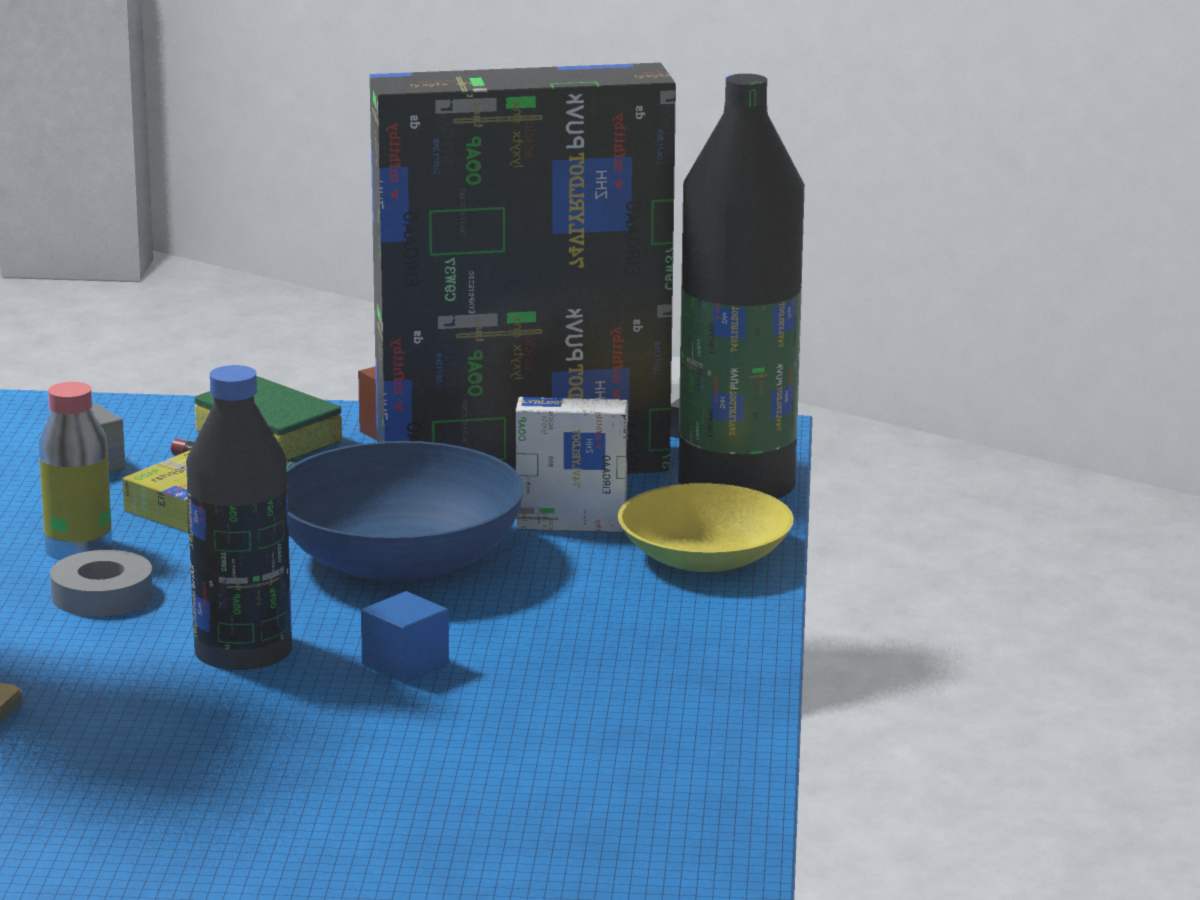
Find the depth of the box @ (523,250). Give it in m.
~2.40 m
Given 4.7 m, is the bowl @ (401,506) nearer the camera than that? (Y/N)
Y
Depth reading at the bottle @ (741,301) in m?
~2.37 m
What's the depth of point (669,175) in this frame in m?
~2.40 m
How far away from the viewer does point (1057,52) sit in m?
~4.60 m
What is the direct line distance between point (669,175) and the bowl @ (401,506) in m?
~0.31 m
